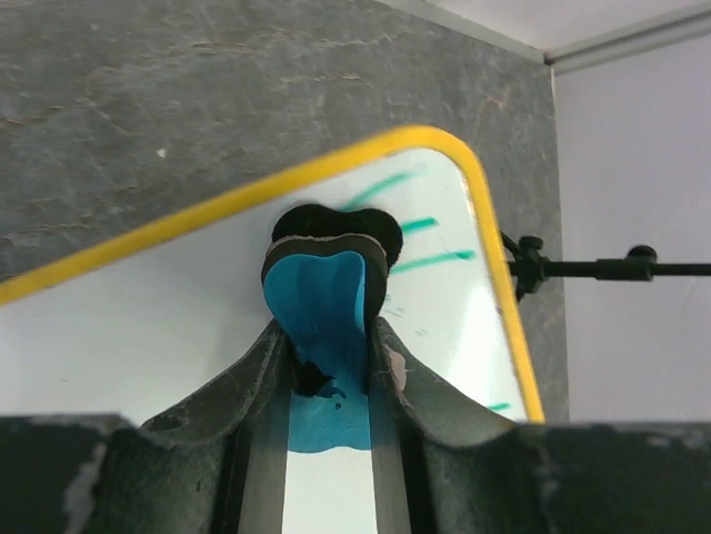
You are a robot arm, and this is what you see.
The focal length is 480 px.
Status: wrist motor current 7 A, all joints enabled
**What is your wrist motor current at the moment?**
My wrist motor current is 7 A.

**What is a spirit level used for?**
A spirit level is used to check whether a surface is horizontal or vertical.

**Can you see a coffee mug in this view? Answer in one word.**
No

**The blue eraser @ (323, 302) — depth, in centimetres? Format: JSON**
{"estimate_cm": 13.0}

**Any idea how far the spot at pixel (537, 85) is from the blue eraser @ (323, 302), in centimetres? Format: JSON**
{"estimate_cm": 57.2}

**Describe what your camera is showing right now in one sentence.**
My gripper is holding a blue and black eraser-like object over a white board with a yellow border and a few green marks, with a grey floor and a black rod beside it.

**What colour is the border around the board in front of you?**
The border around the board is yellow.

